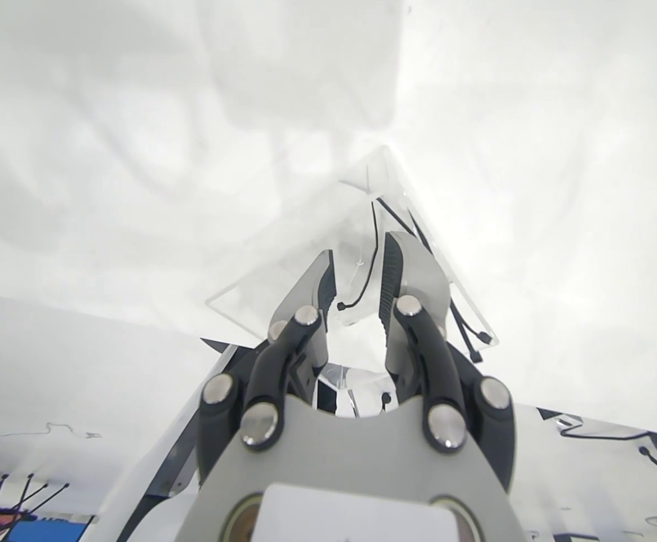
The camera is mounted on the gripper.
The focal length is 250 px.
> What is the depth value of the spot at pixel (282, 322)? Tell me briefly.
About 8.9 centimeters.
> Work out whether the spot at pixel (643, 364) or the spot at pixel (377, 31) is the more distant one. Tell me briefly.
The spot at pixel (643, 364), I'd say.
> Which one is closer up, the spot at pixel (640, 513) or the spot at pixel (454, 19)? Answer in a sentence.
It's the spot at pixel (454, 19).
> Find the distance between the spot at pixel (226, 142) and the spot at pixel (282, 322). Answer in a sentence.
I'd say 8.1 centimeters.
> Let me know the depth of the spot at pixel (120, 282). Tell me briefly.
Roughly 17.8 centimeters from the viewpoint.
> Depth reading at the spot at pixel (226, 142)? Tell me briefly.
10.8 centimeters.
